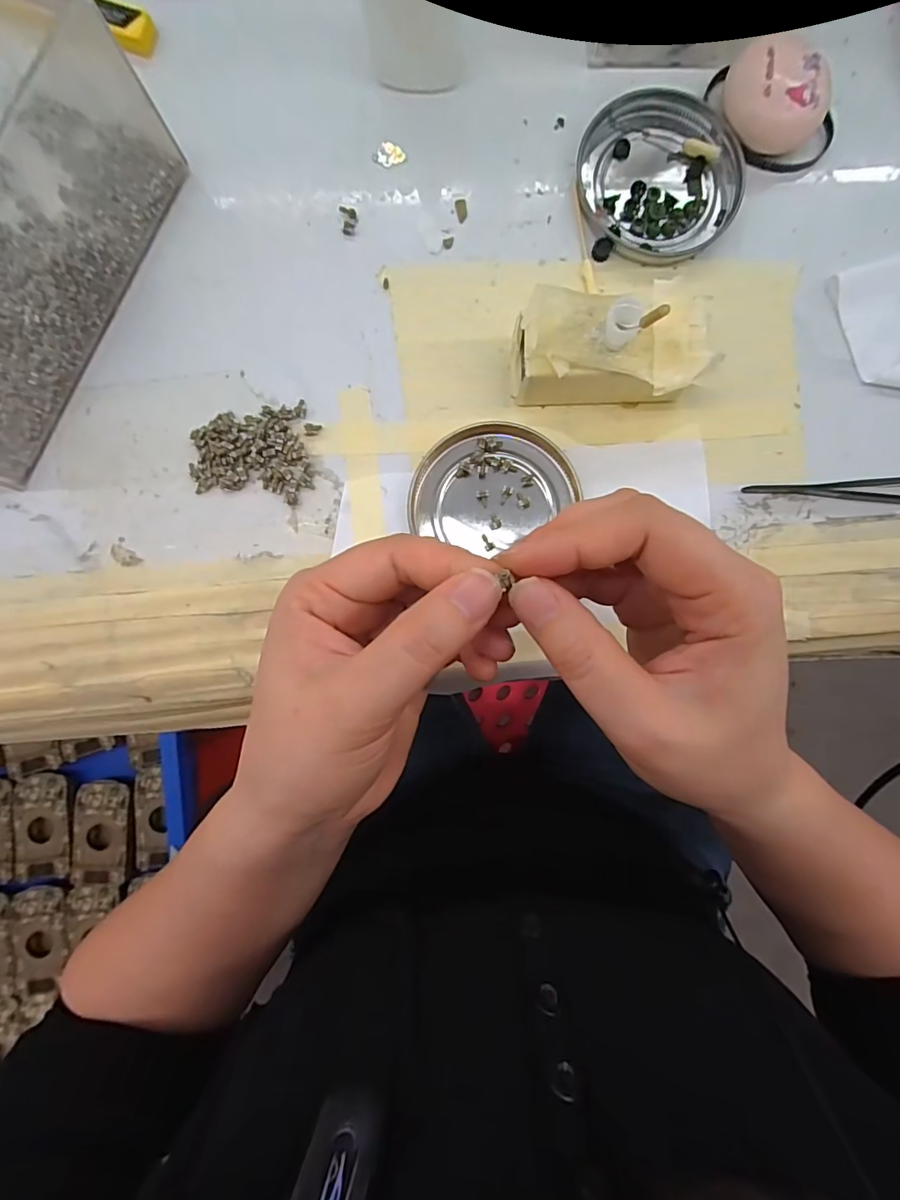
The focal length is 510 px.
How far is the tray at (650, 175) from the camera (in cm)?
24.9
